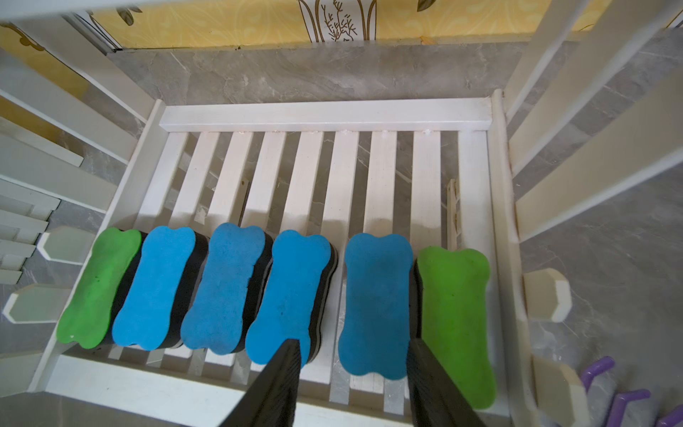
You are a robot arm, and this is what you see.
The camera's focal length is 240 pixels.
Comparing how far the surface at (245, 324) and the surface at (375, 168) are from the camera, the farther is the surface at (375, 168).
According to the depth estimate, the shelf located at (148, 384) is 0.140 m from the camera.
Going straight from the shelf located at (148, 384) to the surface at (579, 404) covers 0.212 m.
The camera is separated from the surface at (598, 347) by 0.233 m.
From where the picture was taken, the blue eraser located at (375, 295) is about 0.131 m away.
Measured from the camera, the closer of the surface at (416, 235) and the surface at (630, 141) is the surface at (630, 141).
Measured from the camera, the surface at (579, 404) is 0.090 m away.
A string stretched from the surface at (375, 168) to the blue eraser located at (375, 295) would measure 0.087 m.
